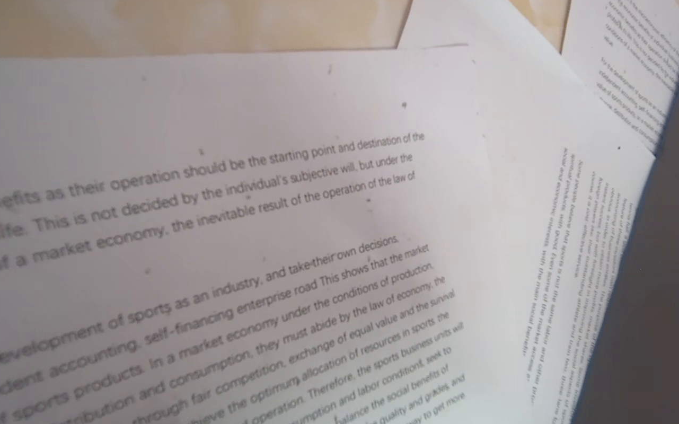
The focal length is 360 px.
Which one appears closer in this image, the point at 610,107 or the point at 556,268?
the point at 556,268

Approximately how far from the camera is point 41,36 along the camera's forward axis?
0.301 feet

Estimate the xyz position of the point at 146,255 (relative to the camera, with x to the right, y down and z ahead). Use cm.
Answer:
(-5.0, 1.1, 9.5)

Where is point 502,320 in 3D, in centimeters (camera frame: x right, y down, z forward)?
(7.0, 4.4, 14.5)

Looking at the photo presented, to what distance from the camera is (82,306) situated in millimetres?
88

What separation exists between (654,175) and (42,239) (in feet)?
0.919

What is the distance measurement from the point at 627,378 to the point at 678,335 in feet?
0.206

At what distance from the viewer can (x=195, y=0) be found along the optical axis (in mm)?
107

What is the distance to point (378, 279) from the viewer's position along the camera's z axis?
0.401 ft

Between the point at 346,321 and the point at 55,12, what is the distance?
0.106 metres

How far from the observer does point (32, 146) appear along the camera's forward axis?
0.290 feet

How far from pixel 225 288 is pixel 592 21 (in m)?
0.215

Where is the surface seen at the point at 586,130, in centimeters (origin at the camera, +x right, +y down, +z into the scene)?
(12.6, -3.8, 17.9)

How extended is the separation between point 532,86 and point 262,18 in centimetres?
12.2

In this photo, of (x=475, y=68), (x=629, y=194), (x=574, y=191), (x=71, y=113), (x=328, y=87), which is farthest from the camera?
(x=629, y=194)

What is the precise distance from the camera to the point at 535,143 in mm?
162

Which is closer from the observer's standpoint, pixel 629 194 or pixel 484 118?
pixel 484 118

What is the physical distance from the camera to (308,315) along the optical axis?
0.111 m

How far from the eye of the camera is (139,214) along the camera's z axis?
0.095m

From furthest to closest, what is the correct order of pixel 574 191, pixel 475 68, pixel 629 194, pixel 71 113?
pixel 629 194 → pixel 574 191 → pixel 475 68 → pixel 71 113

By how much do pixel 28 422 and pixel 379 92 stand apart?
0.129 m

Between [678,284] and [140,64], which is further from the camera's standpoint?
[678,284]

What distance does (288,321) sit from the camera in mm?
108
